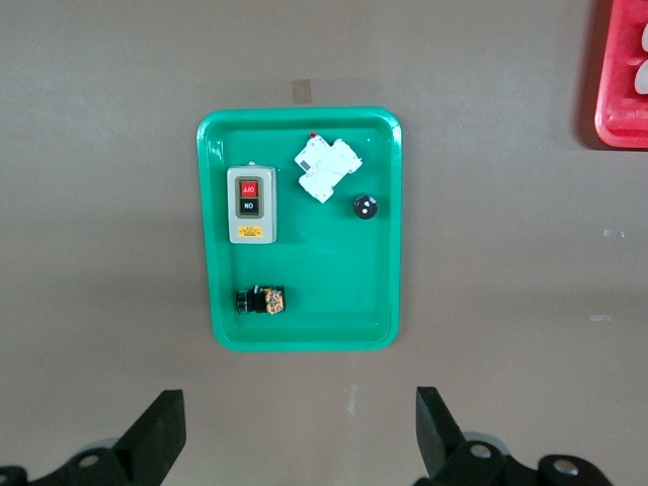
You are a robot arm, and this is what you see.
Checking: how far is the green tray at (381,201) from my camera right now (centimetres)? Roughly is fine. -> 54 cm
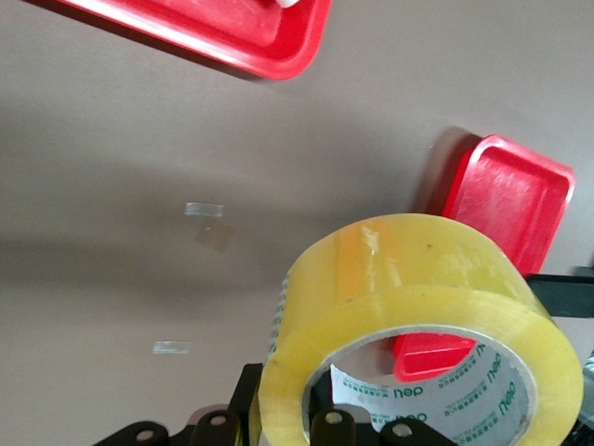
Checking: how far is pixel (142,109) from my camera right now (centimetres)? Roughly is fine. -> 30 cm
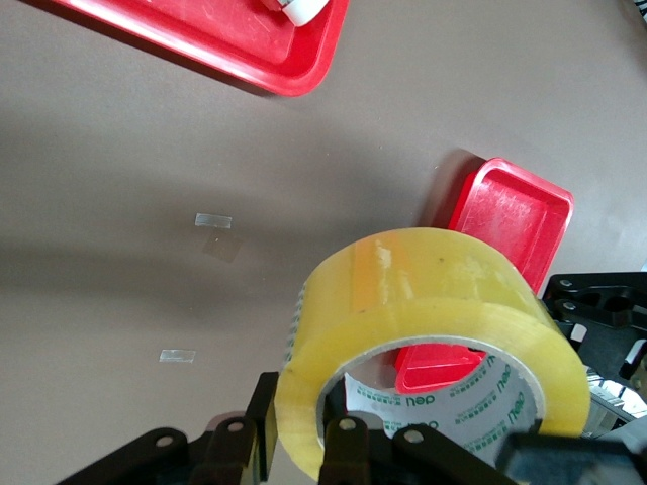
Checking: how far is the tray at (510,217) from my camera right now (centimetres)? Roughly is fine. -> 58 cm
